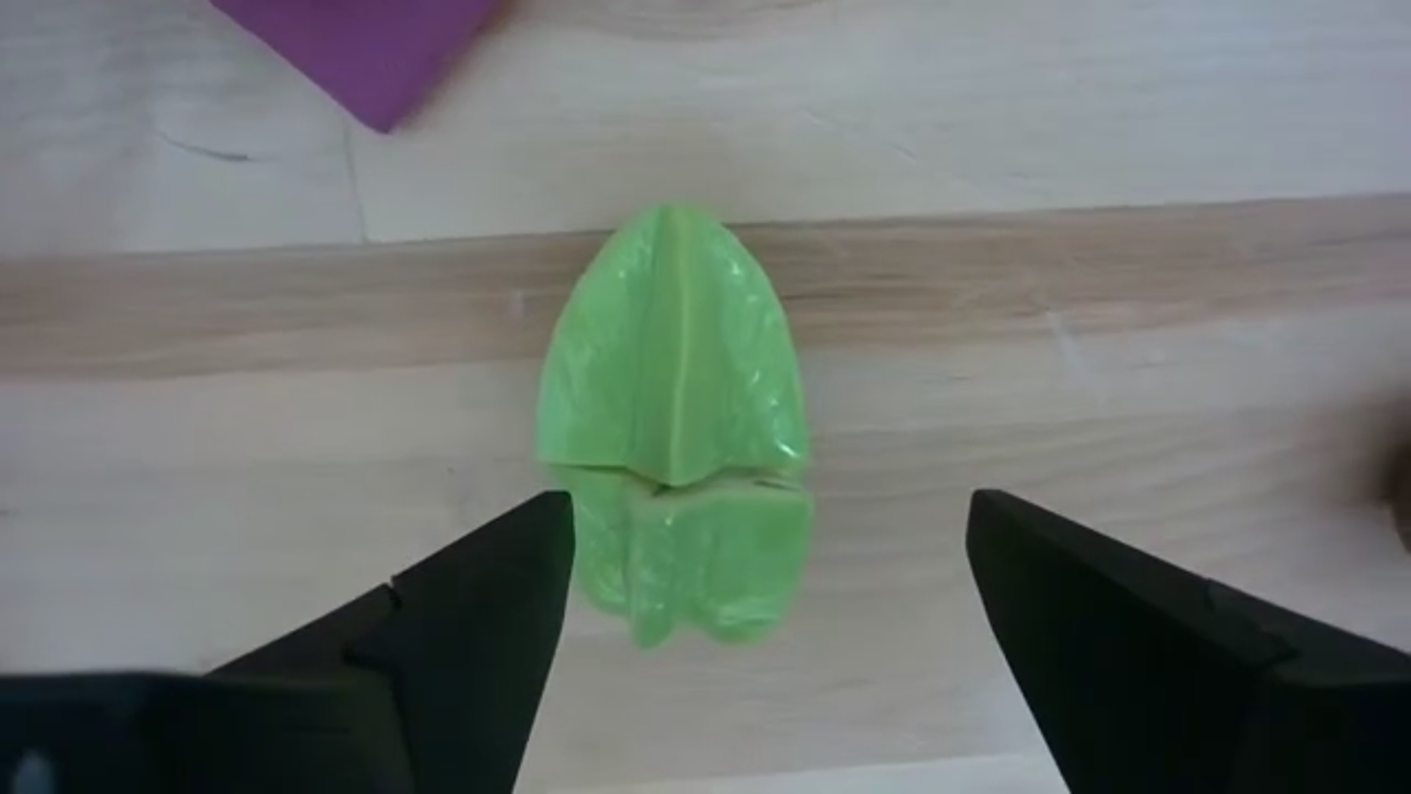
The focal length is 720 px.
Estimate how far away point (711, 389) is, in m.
0.113
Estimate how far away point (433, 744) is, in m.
0.065
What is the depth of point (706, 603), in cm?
11.5
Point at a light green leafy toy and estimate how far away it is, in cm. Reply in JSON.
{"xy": [673, 431], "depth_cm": 11.0}
